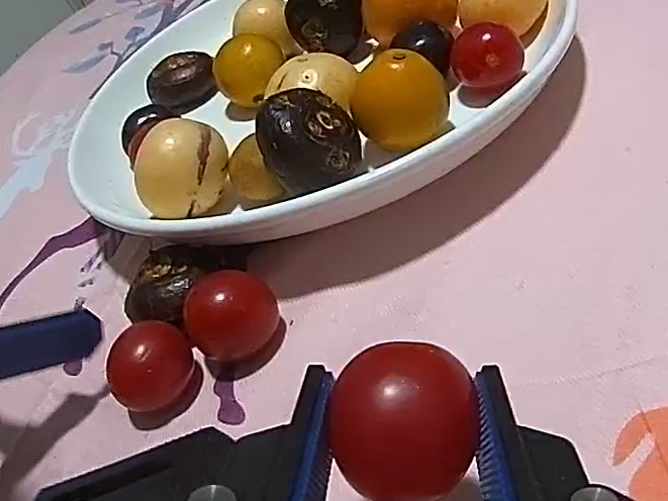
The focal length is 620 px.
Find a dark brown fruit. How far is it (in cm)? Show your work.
Position in the image: (308, 138)
Edge pixels: (262, 152), (354, 122)
Size in pixels = √((354 - 262)² + (152 - 122)²) = 97 px
True size ≈ 3.5 cm
Depth = focal length · true size / size in pixels = 620 · 3.5 / 97 = 22.4 cm
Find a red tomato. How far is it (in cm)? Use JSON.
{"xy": [403, 412], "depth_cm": 10.4}
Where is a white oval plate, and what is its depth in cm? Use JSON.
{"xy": [100, 175], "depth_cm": 27.0}
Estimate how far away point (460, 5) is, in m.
0.280
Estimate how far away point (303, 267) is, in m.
0.223
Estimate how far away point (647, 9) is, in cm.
29.1
